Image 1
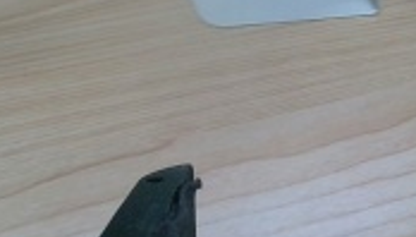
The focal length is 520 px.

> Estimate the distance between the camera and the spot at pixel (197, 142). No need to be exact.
Approximately 7 inches.
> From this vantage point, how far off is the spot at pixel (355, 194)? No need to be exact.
Approximately 7 inches.
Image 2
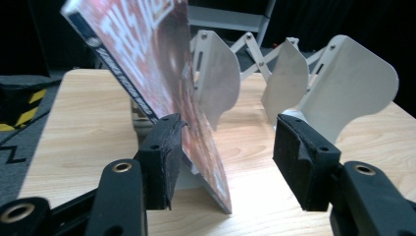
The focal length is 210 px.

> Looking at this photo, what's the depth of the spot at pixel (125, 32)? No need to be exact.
Approximately 5 inches.
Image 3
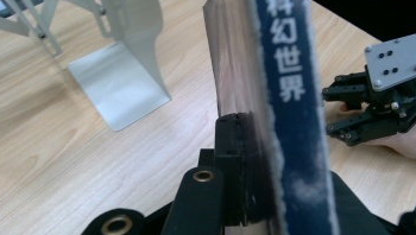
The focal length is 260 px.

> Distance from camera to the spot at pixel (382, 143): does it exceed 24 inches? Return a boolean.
False
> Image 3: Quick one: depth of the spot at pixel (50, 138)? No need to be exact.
Approximately 12 inches.
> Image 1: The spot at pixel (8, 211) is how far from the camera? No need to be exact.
Approximately 6 inches.
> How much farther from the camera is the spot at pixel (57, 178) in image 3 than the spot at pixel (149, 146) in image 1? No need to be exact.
4 inches.
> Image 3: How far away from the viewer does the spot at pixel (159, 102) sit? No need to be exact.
Approximately 14 inches.
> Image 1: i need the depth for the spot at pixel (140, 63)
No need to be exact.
Approximately 8 inches.
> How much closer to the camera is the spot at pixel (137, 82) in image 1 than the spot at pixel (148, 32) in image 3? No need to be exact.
4 inches.
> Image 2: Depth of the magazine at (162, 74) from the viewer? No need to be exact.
Approximately 8 inches.
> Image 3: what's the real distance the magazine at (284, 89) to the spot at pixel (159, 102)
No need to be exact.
Approximately 12 inches.
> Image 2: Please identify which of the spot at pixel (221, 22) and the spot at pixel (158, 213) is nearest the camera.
The spot at pixel (158, 213).
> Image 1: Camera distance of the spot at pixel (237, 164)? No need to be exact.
Approximately 7 inches.
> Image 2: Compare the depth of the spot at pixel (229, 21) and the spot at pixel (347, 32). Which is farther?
The spot at pixel (229, 21).
